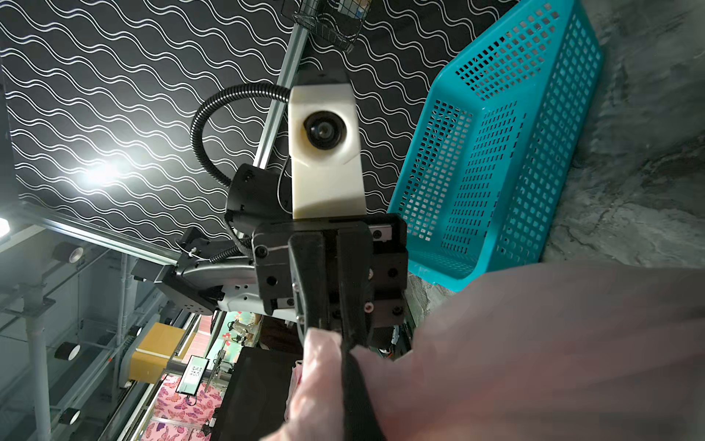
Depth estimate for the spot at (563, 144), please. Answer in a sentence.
The z-distance from the camera to the spot at (563, 144) is 0.280 metres.

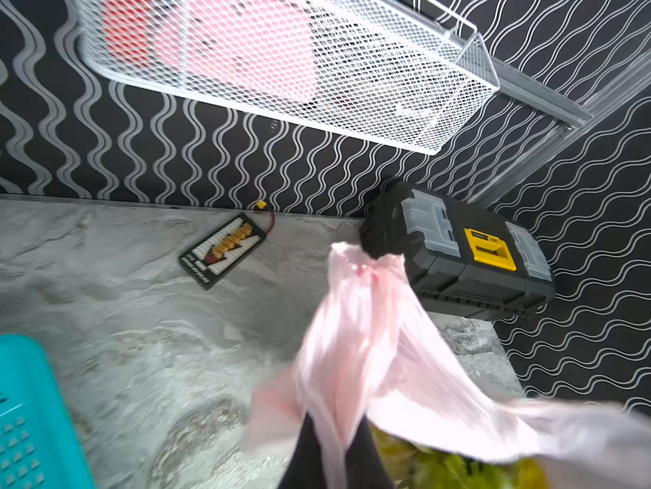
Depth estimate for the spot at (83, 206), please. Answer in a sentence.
The z-distance from the camera to the spot at (83, 206) is 0.448 metres.

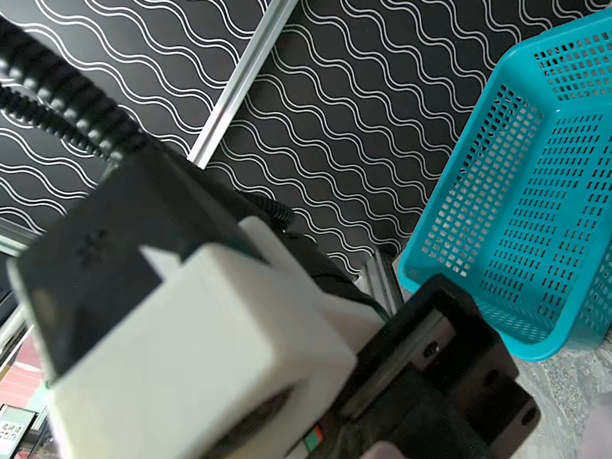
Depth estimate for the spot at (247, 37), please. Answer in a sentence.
The z-distance from the camera to the spot at (247, 37) is 0.573 metres.

